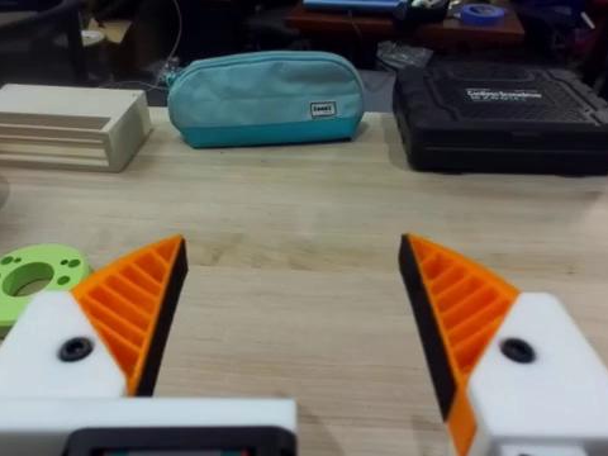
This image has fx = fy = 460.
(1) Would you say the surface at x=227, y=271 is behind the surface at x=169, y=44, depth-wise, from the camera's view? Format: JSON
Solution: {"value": false}
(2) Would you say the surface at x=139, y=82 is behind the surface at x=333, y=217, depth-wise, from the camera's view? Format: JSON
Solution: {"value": true}
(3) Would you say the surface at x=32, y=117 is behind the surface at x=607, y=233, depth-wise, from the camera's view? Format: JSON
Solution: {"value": true}
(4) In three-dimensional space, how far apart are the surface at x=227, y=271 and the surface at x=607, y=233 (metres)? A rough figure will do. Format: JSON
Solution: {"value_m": 0.36}
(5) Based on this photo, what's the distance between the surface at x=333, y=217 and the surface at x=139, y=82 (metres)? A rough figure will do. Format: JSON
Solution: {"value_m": 2.60}
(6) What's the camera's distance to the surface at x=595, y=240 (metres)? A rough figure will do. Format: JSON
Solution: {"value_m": 0.44}
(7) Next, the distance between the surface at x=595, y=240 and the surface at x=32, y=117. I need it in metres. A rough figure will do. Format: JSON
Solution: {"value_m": 0.60}
